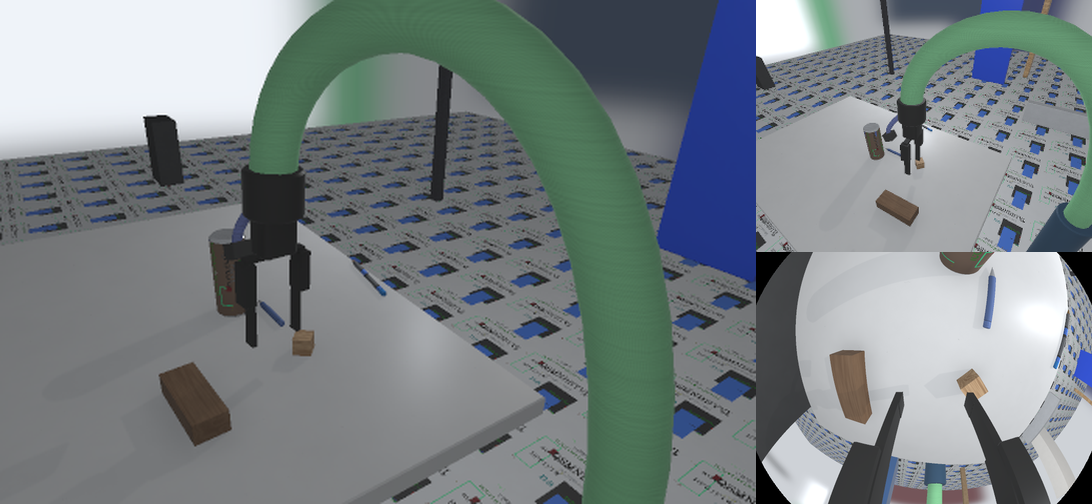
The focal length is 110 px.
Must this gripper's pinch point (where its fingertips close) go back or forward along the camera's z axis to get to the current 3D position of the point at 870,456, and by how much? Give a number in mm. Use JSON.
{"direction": "back", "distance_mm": 68}

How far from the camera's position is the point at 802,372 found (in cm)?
16.9

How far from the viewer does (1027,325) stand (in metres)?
0.10

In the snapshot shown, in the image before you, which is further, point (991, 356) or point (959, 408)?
point (959, 408)

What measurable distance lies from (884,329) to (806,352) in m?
0.20

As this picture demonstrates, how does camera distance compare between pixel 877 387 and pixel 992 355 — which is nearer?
pixel 992 355

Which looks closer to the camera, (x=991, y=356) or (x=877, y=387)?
(x=991, y=356)

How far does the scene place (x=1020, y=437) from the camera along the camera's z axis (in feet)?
4.02

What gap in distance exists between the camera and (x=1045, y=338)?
0.343 feet

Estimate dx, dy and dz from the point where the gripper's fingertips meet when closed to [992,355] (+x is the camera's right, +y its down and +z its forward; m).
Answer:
(0.080, -0.051, 0.021)

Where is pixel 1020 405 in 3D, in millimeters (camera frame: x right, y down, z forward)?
(185, 52, 158)

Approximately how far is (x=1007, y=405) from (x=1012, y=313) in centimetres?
14.9

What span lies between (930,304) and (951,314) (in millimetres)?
27

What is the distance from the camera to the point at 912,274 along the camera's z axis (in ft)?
0.32

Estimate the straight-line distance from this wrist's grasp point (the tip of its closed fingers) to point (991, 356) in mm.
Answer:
95

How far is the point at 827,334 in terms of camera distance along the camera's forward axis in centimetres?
13.2

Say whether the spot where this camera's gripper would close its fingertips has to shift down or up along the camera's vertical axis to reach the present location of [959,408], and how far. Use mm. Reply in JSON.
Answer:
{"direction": "down", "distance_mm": 26}

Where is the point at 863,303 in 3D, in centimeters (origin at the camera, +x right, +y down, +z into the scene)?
(-8.0, -9.9, 11.3)

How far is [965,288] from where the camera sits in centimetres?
10.0

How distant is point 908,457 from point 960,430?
16.5cm

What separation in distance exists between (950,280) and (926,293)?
0.03 meters

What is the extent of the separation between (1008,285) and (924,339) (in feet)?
0.47

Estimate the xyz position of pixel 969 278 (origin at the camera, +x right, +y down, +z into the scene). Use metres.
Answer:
(0.055, -0.121, 0.093)

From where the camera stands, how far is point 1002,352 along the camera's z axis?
4.98 inches

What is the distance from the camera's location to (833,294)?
104 millimetres
